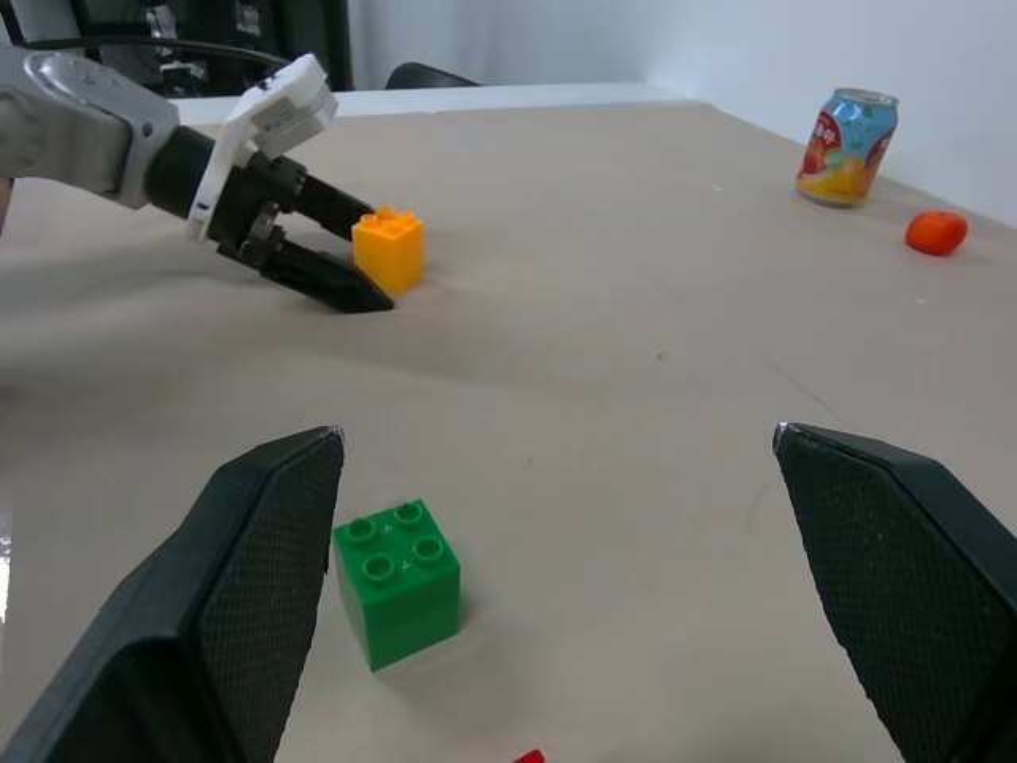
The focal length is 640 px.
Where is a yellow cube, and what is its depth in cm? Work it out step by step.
Position in the image: (388, 250)
Opposite edges: (388, 207), (388, 294)
Size in the image = 294 - 207 = 87 px
Actual size ≈ 5.0 cm
Distance from the camera = focal length · actual size / size in the image = 640 · 5.0 / 87 = 36.8 cm
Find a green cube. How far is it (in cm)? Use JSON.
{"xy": [399, 582], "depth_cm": 17.8}
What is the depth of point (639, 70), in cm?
91.5
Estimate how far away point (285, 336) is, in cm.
33.0
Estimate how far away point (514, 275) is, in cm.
40.1
